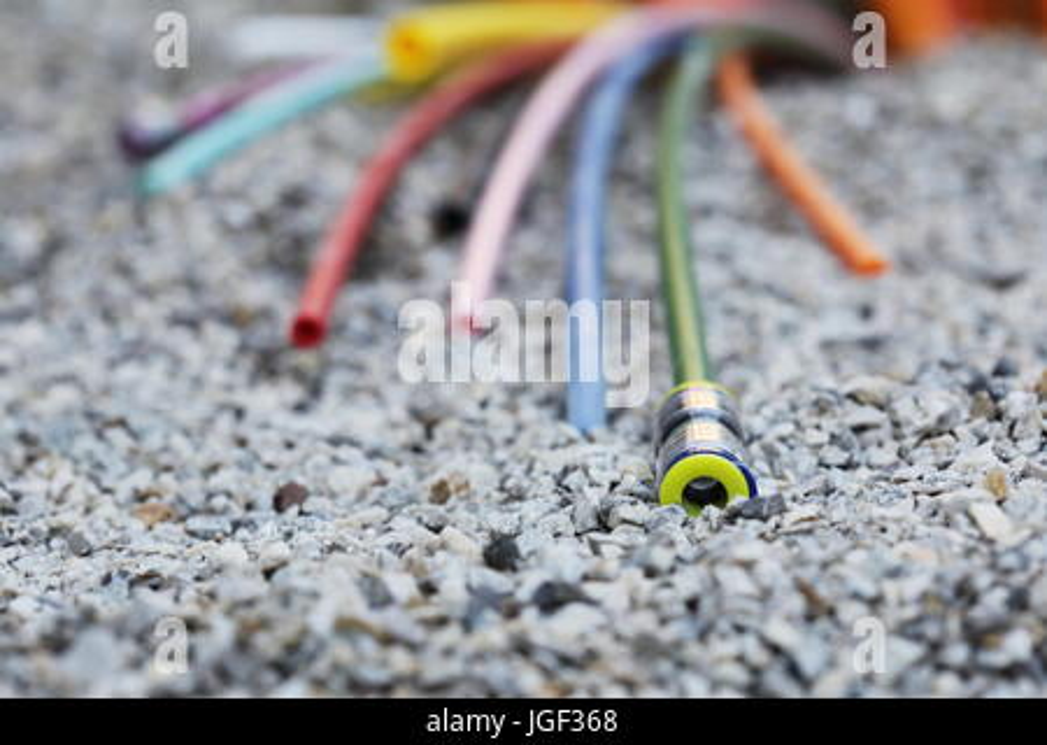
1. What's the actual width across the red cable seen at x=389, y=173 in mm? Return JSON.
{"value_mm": 7}
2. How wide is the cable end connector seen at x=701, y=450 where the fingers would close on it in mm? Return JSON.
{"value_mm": 15}
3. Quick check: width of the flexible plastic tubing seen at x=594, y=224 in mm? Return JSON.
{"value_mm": 7}
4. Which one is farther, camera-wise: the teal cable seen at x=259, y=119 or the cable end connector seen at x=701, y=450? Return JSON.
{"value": "teal cable"}
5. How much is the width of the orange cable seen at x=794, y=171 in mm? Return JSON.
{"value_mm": 8}
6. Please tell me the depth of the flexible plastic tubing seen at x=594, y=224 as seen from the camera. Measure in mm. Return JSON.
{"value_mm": 467}
